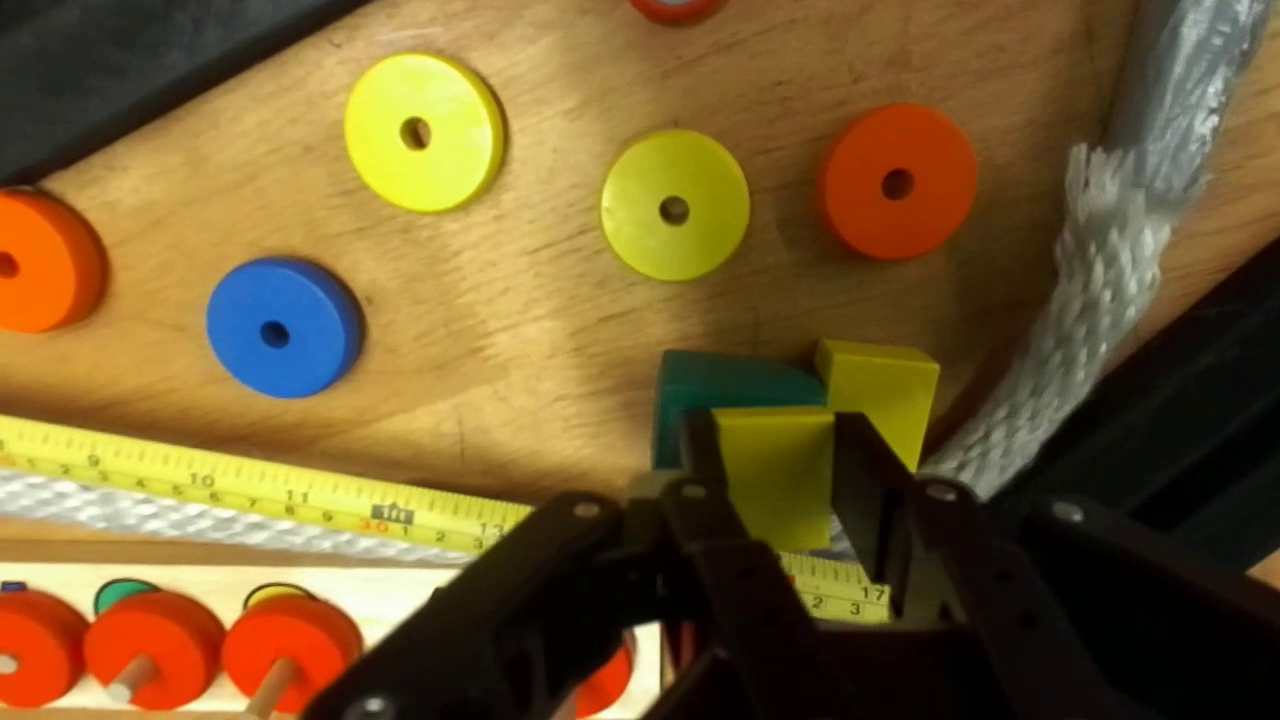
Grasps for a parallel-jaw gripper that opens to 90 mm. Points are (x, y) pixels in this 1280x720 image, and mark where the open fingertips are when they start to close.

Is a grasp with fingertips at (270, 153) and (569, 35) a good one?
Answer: Yes

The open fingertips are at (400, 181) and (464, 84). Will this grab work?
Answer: No

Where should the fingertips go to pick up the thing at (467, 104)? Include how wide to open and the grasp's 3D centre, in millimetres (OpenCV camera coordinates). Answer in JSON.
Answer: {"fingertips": [[405, 5], [455, 252]], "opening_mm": 58, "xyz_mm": [-52, -56, 180]}

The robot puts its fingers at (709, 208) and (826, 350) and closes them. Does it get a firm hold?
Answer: No

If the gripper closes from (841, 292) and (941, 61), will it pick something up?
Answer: Yes

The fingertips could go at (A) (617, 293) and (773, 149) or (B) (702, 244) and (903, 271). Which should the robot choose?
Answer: A

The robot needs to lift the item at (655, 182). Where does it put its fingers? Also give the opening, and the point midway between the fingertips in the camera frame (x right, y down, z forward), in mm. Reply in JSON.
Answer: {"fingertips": [[570, 192], [778, 230]], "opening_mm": 53, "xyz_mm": [8, -38, 184]}

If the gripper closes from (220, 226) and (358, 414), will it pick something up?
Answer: Yes

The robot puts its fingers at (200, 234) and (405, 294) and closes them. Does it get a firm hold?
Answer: No

